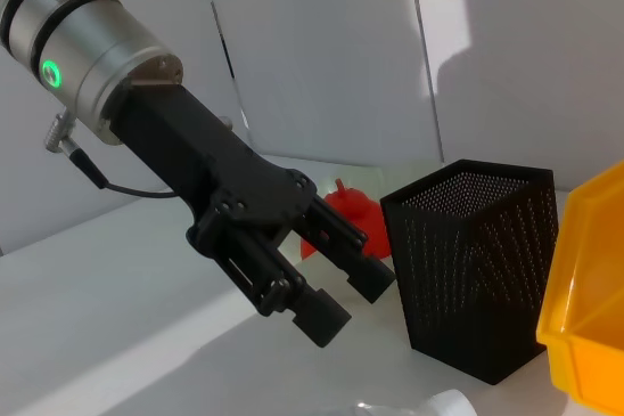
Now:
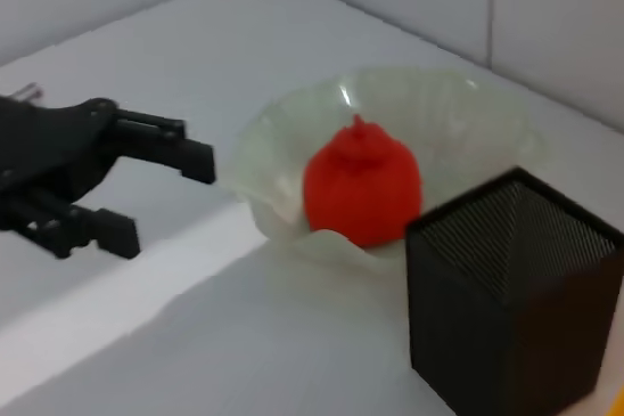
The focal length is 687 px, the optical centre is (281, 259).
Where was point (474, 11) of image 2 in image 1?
[422, 134]
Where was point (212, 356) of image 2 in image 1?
[240, 374]
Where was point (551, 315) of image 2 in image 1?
[503, 229]
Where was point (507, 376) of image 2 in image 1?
[482, 289]
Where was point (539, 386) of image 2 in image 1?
[514, 310]
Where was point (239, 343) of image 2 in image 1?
[263, 362]
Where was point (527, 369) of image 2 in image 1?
[498, 286]
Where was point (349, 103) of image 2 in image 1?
hidden
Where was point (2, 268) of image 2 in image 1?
[48, 356]
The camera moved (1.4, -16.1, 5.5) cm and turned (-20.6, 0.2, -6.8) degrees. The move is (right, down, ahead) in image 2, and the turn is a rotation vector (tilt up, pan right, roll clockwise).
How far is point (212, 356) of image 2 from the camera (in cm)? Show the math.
Same point in image 1: (240, 374)
Lens distortion: small
With the camera's turn undone = (240, 374) rotated by (20.6, -0.2, 6.8) degrees = (239, 119)
Parallax in y = 119 - 356 = -237 px
Pixels from centre = 119 - 259 = -140 px
Depth = (focal length * move down - pixels from centre * move ahead) / parallax = (687 * (-16.1) - (-140) * 5.5) / (-237) = (-11060.7 - (-770)) / (-237) = -10290.7 / (-237) = 43.4 cm
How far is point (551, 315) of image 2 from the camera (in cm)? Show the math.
Same point in image 1: (503, 229)
Lens distortion: small
With the camera's turn undone = (503, 229) rotated by (20.6, -0.2, 6.8) degrees = (535, -3)
Parallax in y = -3 - 315 = -318 px
Pixels from centre = -3 - 259 = -262 px
Depth = (focal length * move down - pixels from centre * move ahead) / parallax = (687 * (-16.1) - (-262) * 5.5) / (-318) = (-11060.7 - (-1441)) / (-318) = -9619.7 / (-318) = 30.3 cm
